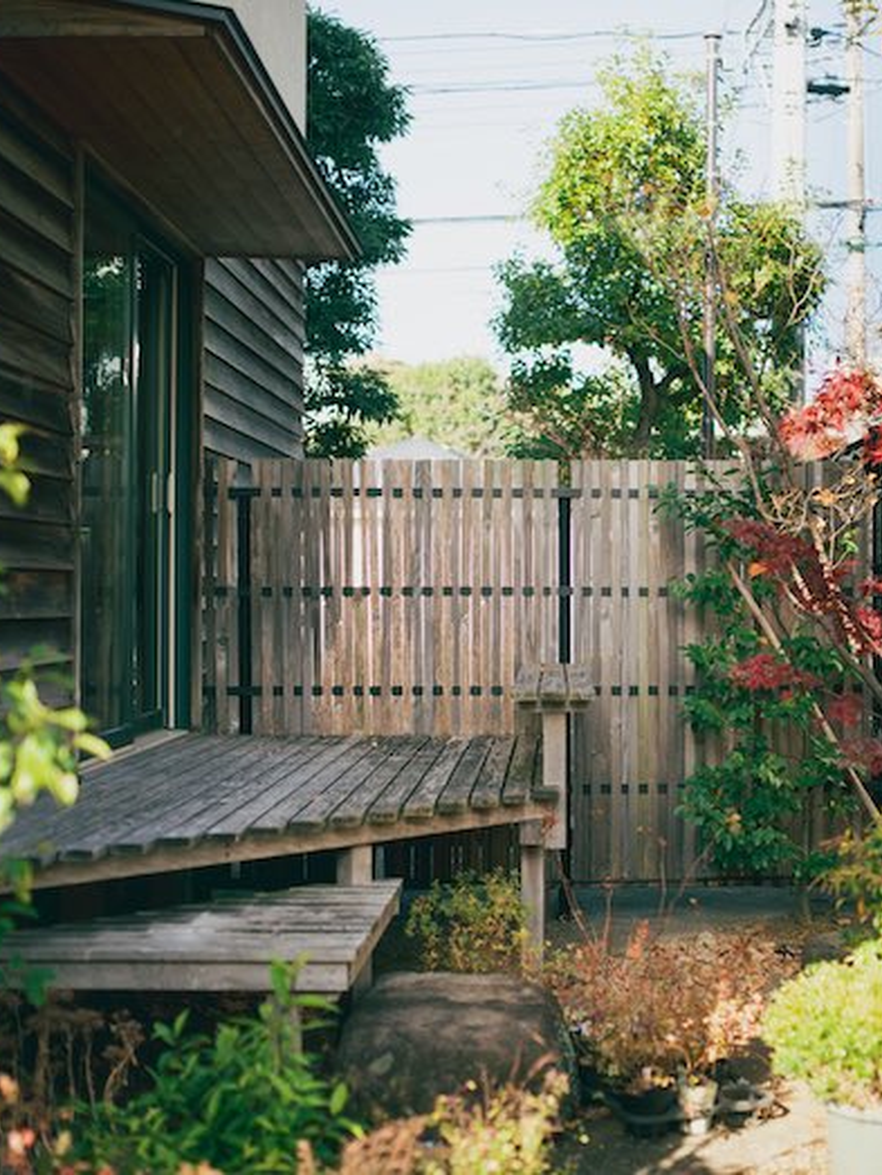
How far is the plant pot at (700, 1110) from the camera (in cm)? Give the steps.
Edge pixels: (702, 1079), (701, 1135)
Real span ≈ 16.3 cm
Apparent span = sqrt((702 - 701)^2 + (1135 - 1079)^2) = 56 px
Focal length ≈ 1470 px
Depth = focal length * real span / apparent span = 1470 * 16.3 / 56 = 427.9 cm
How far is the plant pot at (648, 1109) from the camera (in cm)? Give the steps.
Edge pixels: (607, 1107), (680, 1109)
Real span ≈ 21.2 cm
Apparent span = sqrt((680 - 607)^2 + (1109 - 1107)^2) = 73 px
Depth = focal length * real span / apparent span = 1470 * 21.2 / 73 = 426.9 cm
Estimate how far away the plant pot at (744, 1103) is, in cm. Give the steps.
Edge pixels: (716, 1101), (774, 1101)
Real span ≈ 17.3 cm
Apparent span = 774 - 716 = 58 px
Depth = focal length * real span / apparent span = 1470 * 17.3 / 58 = 438.5 cm
